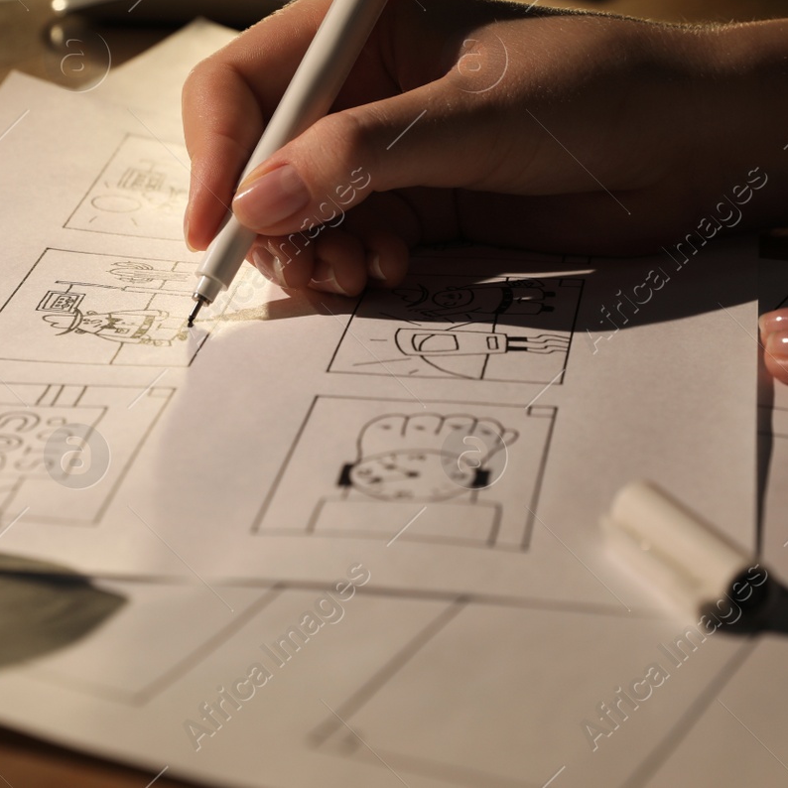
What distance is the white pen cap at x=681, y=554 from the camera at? 322 millimeters
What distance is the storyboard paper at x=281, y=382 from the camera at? 388 millimeters
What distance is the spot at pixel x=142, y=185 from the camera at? 490 millimeters
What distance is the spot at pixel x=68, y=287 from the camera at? 436 millimeters
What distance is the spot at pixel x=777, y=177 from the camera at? 456 millimeters
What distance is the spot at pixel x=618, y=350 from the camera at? 395 millimeters
